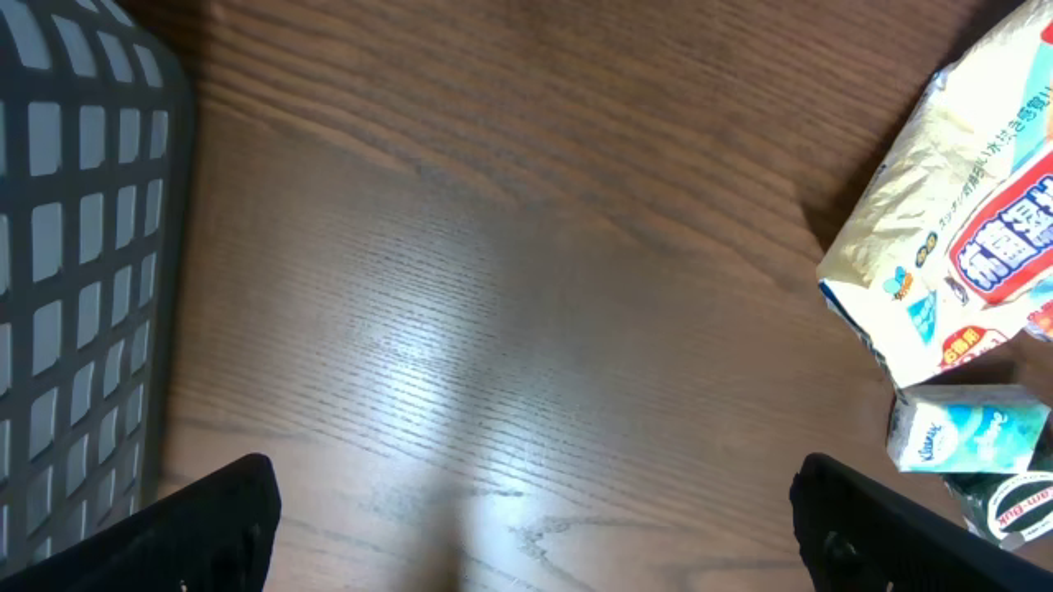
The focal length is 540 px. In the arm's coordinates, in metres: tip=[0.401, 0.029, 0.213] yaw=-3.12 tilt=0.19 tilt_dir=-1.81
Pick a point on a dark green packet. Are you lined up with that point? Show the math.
Dark green packet: pixel (1007, 500)
Going straight down, the gripper lands at: (508, 254)
Gap right in the image ~ 0.325 m
Gap up in the image ~ -0.158 m
Image right, in the arm's axes = (cos(yaw), sin(yaw)) = (cos(-3.12), sin(-3.12)) = (-1.000, -0.022)
Image up, in the arm's axes = (-sin(yaw), cos(yaw)) = (0.022, -1.000)
Move = gap right * image right + gap up * image up = 0.325 * (-1.000, -0.022) + (-0.158) * (0.022, -1.000) = (-0.328, 0.151) m
New position = tip + move = (0.401, 0.029) + (-0.328, 0.151) = (0.073, 0.180) m
Length of the move = sqrt((-0.328)**2 + 0.151**2) = 0.361 m
Lined up (within 0.02 m)? 0.361 >= 0.02, so no
